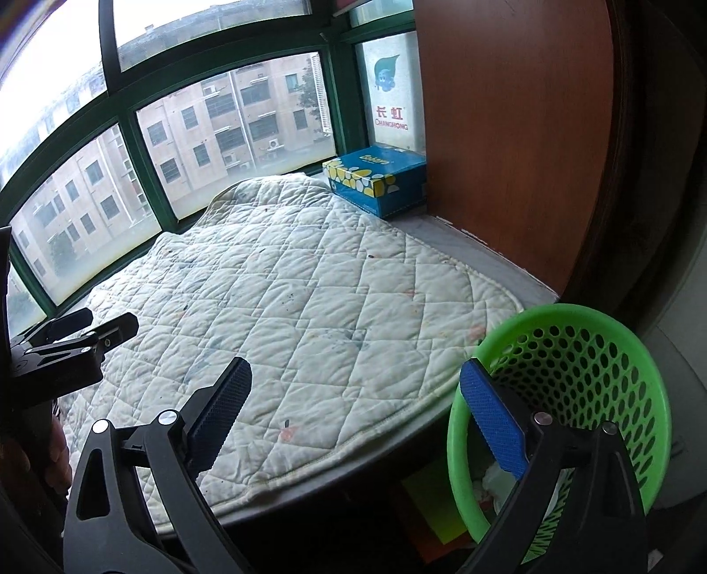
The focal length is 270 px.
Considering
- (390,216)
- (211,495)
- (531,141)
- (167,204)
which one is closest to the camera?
(211,495)

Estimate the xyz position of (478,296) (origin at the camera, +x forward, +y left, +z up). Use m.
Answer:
(0.327, -0.158, -0.014)

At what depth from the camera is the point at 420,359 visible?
0.909ft

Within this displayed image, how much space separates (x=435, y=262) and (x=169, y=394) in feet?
1.389

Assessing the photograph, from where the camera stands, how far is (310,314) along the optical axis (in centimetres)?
35.5

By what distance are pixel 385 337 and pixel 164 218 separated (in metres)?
0.711

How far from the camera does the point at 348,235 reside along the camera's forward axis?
472 millimetres

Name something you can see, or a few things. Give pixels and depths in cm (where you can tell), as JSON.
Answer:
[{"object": "green basket", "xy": [587, 353]}, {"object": "wood panel", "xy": [507, 145], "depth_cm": 27.7}]

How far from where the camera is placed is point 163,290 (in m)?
0.463

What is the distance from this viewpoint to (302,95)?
665mm

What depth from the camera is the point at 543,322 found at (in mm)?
233

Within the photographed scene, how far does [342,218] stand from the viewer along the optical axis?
520 mm

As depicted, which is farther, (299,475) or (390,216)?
(390,216)

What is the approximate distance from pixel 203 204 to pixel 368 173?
52.8 cm

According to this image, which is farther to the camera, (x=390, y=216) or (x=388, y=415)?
(x=390, y=216)

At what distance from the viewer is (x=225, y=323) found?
366 millimetres

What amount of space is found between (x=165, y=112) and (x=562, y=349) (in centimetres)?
95.8

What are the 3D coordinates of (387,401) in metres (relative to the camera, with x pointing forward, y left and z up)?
(0.250, -0.031, -0.114)
